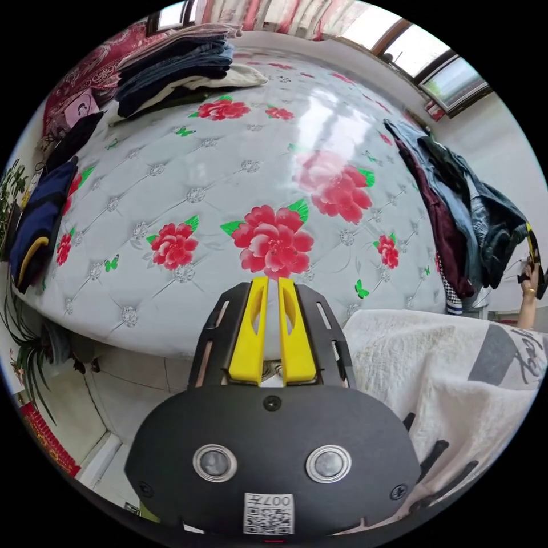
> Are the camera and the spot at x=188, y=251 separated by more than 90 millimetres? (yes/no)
Yes.
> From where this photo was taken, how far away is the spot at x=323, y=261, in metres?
0.288 metres.
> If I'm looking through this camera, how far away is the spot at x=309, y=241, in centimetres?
28.6 centimetres.
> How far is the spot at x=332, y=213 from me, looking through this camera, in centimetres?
30.6 centimetres.
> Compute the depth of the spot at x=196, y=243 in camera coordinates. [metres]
0.239 metres.
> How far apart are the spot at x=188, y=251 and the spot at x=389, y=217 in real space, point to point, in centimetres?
47.5 centimetres.
